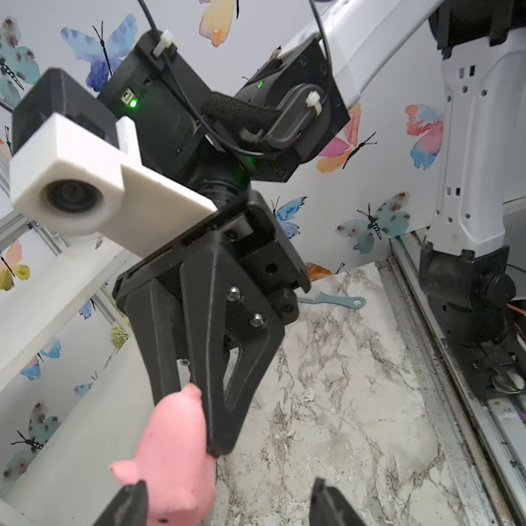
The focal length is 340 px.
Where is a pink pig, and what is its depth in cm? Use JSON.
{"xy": [174, 465], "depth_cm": 11.4}
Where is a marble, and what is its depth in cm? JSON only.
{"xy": [338, 421], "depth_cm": 48.6}
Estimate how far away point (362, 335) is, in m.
0.58
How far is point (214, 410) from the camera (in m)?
0.12
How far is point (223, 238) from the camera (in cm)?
15.3
